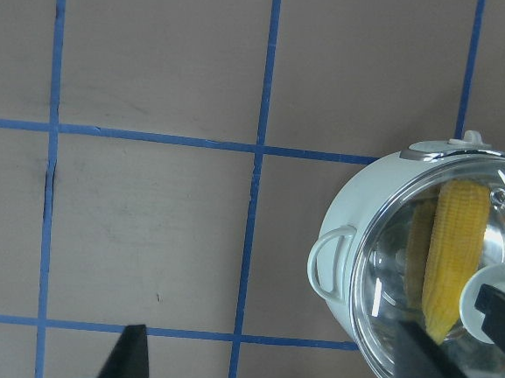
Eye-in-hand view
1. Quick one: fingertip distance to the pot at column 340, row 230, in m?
0.240 m.
